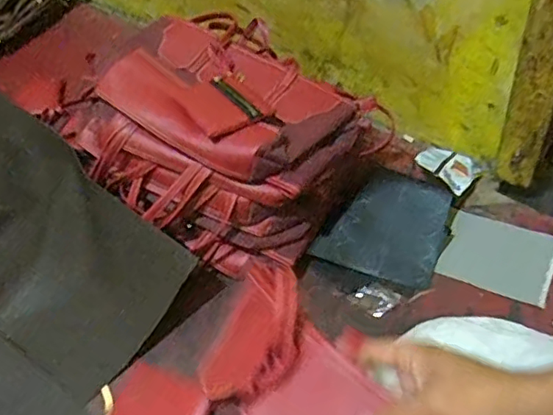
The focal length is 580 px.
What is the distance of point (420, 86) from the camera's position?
1.01 meters

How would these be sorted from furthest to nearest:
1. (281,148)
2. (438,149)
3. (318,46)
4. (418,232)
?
(318,46) > (438,149) > (418,232) > (281,148)

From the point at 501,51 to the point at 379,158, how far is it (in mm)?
242

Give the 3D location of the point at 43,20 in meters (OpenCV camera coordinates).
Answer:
(-0.623, -0.499, 1.560)

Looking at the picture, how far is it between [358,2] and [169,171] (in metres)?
0.45

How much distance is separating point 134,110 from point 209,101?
0.12 metres

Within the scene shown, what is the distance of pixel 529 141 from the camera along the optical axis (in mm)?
857

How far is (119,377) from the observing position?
0.84 m

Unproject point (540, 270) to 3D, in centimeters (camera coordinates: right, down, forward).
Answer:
(40.4, 9.6, 88.1)

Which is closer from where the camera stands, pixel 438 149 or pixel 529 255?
pixel 529 255

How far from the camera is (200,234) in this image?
91.1cm

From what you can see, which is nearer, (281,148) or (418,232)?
(281,148)

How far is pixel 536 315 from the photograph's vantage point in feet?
2.71

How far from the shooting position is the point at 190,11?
1.46 m

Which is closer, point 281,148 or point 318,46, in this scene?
point 281,148

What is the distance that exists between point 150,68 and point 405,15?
1.362 feet

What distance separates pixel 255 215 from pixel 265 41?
0.35m

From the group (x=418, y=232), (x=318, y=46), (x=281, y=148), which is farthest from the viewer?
(x=318, y=46)

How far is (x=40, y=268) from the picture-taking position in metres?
0.93

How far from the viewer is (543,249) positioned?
887 mm

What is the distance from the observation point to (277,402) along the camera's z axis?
0.41m

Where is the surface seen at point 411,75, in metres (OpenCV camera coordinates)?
(0.237, -0.232, 1.013)

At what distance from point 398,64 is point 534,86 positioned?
0.28 meters
